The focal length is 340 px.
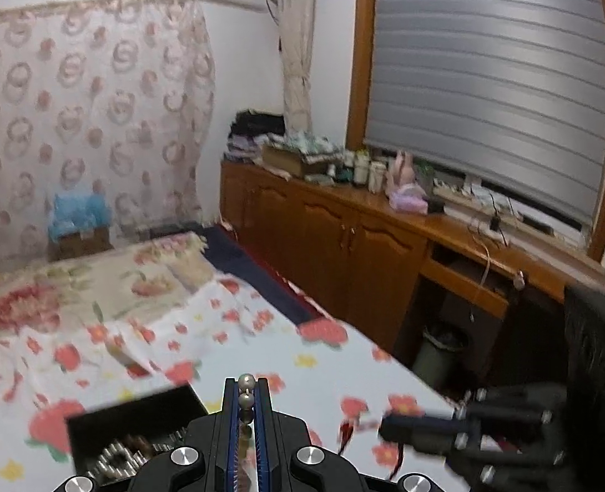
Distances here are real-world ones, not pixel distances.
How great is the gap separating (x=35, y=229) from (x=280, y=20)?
80.09 inches

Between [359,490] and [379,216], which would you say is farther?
[379,216]

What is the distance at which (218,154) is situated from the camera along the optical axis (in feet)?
7.416

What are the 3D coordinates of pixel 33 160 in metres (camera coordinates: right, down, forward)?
(-1.444, -0.556, 1.430)

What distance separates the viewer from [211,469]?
0.223ft

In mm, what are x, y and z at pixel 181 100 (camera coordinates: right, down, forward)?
(-705, -932, 1901)

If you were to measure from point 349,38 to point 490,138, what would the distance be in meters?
1.028

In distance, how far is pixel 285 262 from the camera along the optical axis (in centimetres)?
197.7

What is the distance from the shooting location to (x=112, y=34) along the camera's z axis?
148.4 cm

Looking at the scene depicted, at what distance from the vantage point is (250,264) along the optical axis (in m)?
1.288

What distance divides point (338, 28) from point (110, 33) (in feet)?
4.462

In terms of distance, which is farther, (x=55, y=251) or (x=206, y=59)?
(x=206, y=59)

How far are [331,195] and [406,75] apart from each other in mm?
868

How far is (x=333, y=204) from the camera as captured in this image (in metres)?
1.640

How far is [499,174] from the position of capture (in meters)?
1.446

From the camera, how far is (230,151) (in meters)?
2.277

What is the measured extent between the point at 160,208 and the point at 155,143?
0.425 metres

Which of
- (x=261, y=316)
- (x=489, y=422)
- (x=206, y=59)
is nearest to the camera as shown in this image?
(x=489, y=422)

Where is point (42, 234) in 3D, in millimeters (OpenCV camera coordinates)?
(-1501, -136, 1585)

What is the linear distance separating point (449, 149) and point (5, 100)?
7.695ft

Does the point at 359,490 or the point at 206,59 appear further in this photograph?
the point at 206,59

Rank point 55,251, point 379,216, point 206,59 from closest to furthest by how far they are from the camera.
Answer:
point 379,216
point 55,251
point 206,59

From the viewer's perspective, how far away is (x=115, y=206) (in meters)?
1.858
